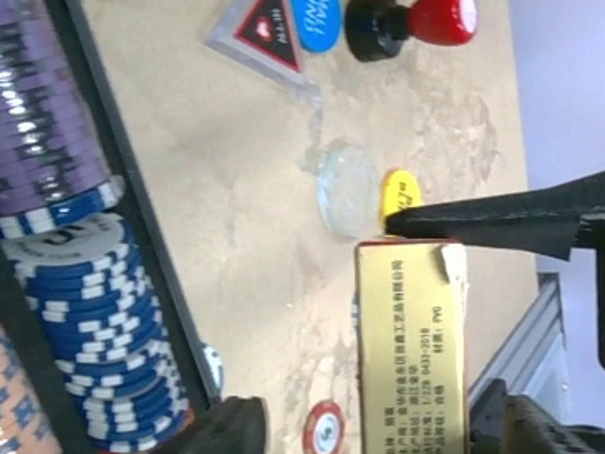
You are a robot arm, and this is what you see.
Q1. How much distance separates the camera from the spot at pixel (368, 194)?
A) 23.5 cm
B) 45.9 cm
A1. B) 45.9 cm

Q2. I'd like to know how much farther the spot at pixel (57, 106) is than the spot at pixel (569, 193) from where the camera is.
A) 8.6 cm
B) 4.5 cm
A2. B) 4.5 cm

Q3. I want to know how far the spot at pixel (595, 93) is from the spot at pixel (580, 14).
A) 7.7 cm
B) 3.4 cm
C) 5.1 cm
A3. A) 7.7 cm

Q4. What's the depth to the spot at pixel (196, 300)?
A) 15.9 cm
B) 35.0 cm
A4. B) 35.0 cm

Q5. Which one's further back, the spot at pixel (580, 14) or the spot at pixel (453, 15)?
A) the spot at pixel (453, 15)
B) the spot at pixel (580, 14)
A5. B) the spot at pixel (580, 14)

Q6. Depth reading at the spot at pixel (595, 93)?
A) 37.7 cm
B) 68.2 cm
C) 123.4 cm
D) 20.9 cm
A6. B) 68.2 cm

